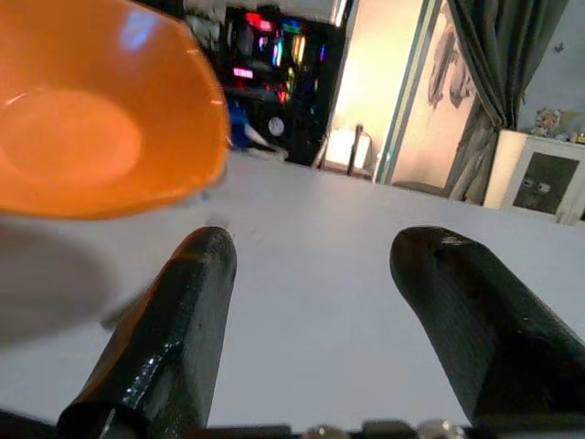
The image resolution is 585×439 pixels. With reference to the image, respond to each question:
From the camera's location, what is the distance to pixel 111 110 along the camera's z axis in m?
0.277

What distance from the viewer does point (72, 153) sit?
0.248 meters

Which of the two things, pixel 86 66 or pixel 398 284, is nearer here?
pixel 398 284

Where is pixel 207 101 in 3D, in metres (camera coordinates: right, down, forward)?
(-0.062, -0.083, 0.274)

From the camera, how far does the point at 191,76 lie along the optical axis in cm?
28.2

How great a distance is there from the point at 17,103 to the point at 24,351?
0.530ft

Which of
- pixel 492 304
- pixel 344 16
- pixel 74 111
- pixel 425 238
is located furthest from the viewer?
pixel 344 16

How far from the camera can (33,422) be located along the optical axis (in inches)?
6.67

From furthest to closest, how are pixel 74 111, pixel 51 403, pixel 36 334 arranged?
1. pixel 74 111
2. pixel 36 334
3. pixel 51 403

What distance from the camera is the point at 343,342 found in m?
0.263

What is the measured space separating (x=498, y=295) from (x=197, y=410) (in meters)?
0.059

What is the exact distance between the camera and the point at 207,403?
77 mm

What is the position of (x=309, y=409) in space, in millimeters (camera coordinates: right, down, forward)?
(10, 108, 203)

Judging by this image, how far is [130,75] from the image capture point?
0.288 metres

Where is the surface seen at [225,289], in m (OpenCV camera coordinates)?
(-0.017, 0.019, 0.093)

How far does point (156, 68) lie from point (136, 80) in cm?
1.9

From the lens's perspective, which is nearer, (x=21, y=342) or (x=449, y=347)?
(x=449, y=347)

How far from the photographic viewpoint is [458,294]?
0.073 meters

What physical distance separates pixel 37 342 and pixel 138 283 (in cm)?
8.2

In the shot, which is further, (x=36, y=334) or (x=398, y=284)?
(x=36, y=334)

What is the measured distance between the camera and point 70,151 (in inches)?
9.76

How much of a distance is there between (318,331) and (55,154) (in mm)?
216

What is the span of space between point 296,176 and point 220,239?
2.081 ft
